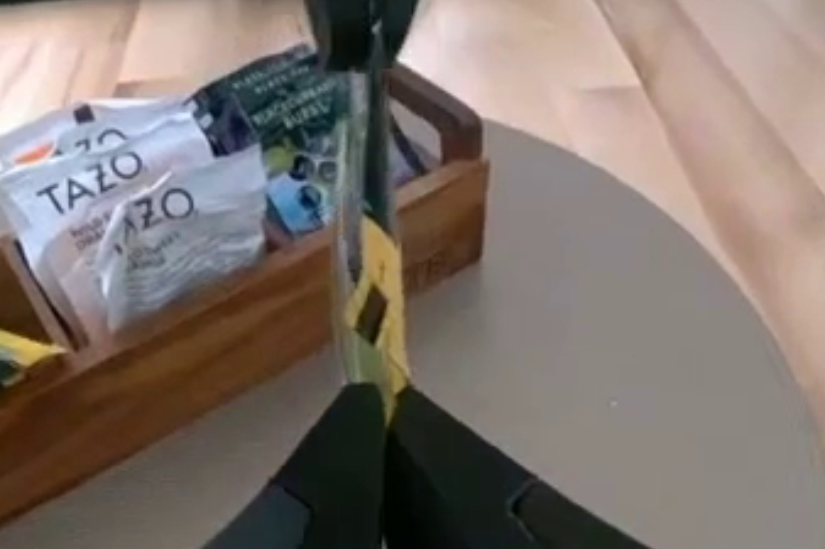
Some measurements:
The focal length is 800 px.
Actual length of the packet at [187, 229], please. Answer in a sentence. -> It's about 0.055 m long.
